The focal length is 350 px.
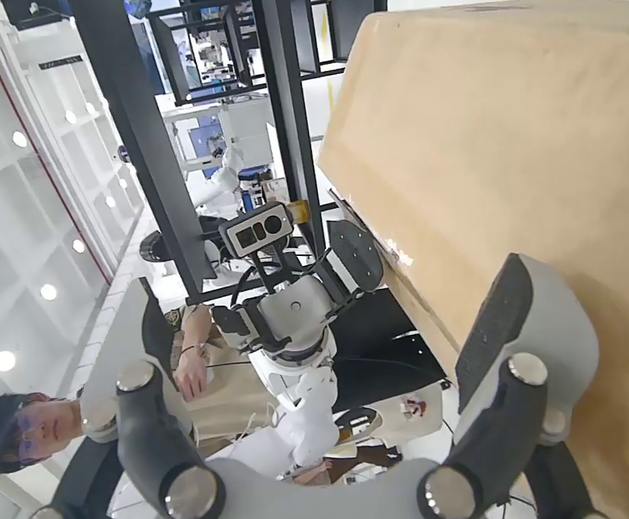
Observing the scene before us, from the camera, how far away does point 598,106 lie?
0.094 m

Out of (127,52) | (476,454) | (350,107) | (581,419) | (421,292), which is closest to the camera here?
(476,454)

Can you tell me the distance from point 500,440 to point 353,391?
2.984 feet

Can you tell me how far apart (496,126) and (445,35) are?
0.064 metres

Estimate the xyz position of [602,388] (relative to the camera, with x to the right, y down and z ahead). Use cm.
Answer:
(8.2, 3.8, 9.1)

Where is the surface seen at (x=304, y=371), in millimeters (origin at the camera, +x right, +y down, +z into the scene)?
(-12, 132, 400)

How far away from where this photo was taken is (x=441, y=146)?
0.520ft

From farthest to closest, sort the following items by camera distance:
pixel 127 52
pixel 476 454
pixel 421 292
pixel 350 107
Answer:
1. pixel 127 52
2. pixel 350 107
3. pixel 421 292
4. pixel 476 454

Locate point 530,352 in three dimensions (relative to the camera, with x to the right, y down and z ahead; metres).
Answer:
(0.047, 0.021, 0.073)

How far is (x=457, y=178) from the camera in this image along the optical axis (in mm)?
146

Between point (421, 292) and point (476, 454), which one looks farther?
point (421, 292)

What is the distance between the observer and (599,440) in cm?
9.0

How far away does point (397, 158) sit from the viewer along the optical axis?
0.193 meters

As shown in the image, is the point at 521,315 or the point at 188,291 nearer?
the point at 521,315

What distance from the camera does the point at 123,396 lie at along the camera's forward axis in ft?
0.252

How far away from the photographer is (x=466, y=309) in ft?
0.449

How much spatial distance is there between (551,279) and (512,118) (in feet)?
0.245

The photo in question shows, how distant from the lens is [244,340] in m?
0.272

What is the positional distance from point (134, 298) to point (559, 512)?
117 mm

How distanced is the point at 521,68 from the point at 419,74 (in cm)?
6.9

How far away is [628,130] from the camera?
0.086m

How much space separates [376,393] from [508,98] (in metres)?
0.902

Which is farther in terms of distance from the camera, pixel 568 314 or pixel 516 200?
pixel 516 200
